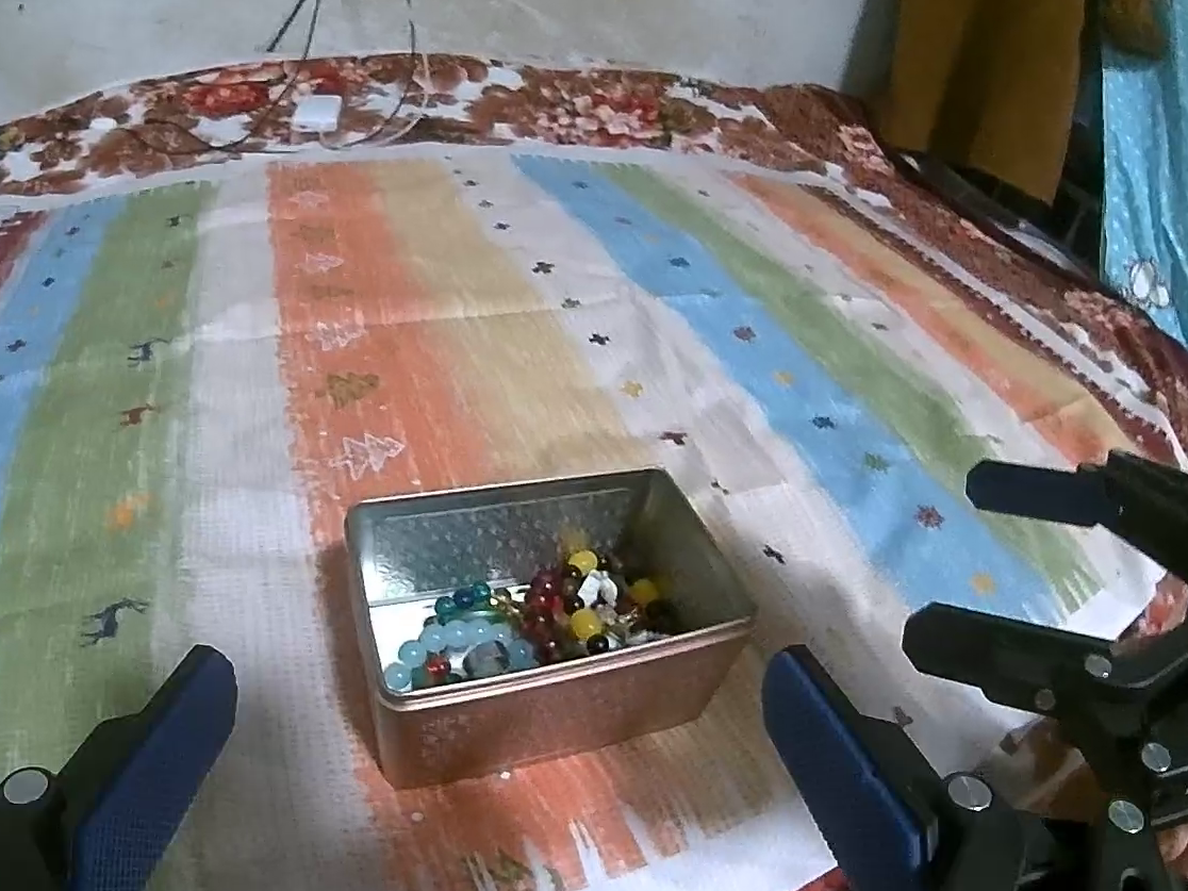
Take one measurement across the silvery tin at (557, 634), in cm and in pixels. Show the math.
Physical span ≈ 11.4 cm
Edge pixels: (532, 481), (577, 753)
Span in pixels = √((577 − 532)² + (753 − 481)²) = 276 px
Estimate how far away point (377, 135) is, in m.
0.84
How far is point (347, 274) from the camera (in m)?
0.54
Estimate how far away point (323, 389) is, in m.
0.42
